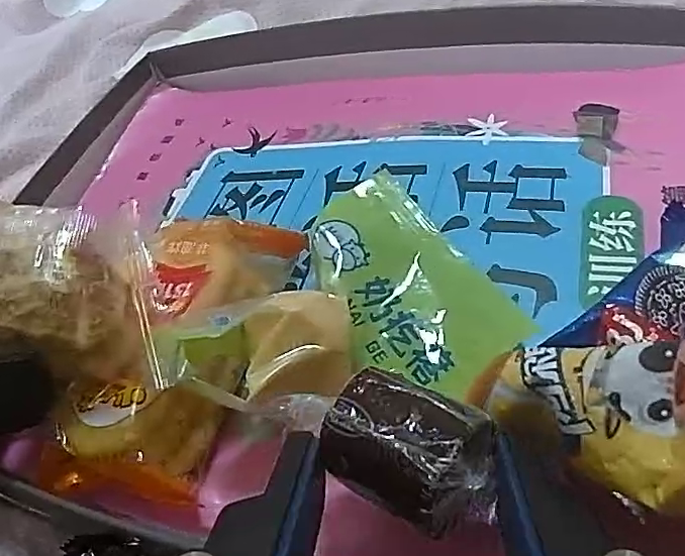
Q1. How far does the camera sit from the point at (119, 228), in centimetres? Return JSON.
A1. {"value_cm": 16.4}

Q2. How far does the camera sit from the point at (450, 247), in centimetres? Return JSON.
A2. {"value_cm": 17.6}

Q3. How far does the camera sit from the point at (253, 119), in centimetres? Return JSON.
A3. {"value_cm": 28.4}

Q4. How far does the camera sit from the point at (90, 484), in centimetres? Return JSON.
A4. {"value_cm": 15.4}

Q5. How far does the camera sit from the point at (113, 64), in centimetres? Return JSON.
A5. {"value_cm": 37.9}

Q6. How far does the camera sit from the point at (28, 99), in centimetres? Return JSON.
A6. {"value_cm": 38.0}

